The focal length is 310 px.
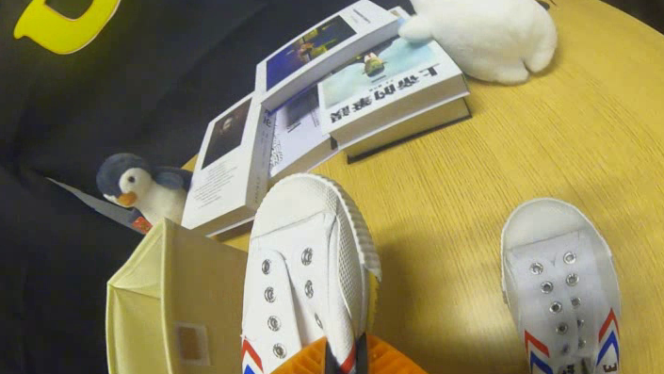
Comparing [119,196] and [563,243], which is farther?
[119,196]

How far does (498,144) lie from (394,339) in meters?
0.25

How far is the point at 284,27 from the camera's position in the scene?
619 millimetres

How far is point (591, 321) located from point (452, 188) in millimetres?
200

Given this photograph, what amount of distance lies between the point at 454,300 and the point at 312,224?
175mm

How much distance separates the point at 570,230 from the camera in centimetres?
17.2

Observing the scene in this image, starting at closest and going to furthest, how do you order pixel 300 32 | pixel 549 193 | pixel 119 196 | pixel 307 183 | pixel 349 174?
pixel 307 183 → pixel 549 193 → pixel 349 174 → pixel 119 196 → pixel 300 32

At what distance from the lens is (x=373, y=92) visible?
0.33m

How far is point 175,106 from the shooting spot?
0.73 m

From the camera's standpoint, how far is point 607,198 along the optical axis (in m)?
0.19

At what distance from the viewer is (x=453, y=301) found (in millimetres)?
240

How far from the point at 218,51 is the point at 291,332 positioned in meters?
0.72

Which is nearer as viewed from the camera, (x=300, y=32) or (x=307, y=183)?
(x=307, y=183)

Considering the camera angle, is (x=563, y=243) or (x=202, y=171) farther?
(x=202, y=171)

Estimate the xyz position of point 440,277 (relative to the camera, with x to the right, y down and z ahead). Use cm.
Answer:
(10.0, 9.4, 26.0)

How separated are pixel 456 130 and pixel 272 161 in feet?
0.87

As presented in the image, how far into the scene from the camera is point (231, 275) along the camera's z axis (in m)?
0.27

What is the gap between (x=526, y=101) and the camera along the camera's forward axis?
291 mm

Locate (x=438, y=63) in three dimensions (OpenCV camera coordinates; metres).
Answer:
(0.113, -0.157, 0.299)

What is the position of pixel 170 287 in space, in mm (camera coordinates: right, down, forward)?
(-128, 86, 205)

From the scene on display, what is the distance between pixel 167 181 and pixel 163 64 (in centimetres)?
37.9

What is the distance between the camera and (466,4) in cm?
25.1

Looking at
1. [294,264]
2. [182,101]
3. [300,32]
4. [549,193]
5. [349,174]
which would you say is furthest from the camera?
[182,101]
